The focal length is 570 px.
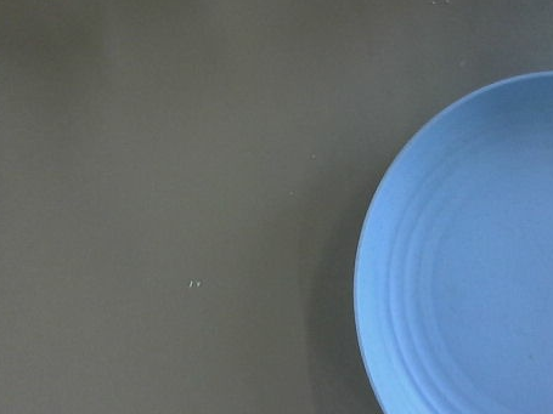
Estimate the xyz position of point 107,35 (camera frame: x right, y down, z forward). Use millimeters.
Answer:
(-93, -94, 315)

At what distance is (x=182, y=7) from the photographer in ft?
1.034

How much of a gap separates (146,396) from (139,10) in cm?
20.8

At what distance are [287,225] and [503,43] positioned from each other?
0.527 ft

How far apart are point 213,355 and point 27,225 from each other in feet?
0.394

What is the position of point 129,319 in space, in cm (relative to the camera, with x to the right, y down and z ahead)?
(-7.7, 5.9, 30.5)

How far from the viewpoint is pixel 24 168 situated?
31.2 cm

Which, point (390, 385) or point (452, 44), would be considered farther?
point (452, 44)

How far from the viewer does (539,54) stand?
309 mm

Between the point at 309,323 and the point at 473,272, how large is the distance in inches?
3.64

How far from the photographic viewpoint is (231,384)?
30.2cm

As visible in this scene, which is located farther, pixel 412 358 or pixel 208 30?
pixel 208 30

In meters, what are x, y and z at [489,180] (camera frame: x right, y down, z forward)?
(0.117, -0.015, 0.303)

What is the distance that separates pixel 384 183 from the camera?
28.5cm

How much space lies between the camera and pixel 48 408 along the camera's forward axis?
0.995 feet

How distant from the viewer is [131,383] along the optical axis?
303mm

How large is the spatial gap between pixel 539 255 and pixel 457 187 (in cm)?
5.8

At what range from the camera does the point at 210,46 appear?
12.33 inches

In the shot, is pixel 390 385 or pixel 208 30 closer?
pixel 390 385

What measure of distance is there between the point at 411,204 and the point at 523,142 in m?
0.072

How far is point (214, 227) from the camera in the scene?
1.009 feet
